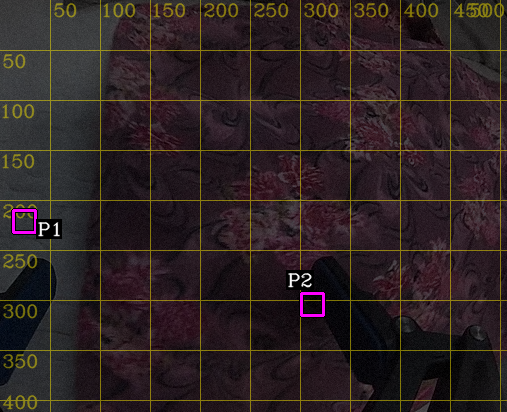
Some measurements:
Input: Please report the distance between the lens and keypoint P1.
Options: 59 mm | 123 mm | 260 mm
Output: 123 mm
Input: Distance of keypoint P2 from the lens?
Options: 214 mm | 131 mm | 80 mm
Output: 131 mm
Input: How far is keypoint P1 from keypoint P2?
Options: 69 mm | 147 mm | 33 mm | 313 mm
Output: 147 mm
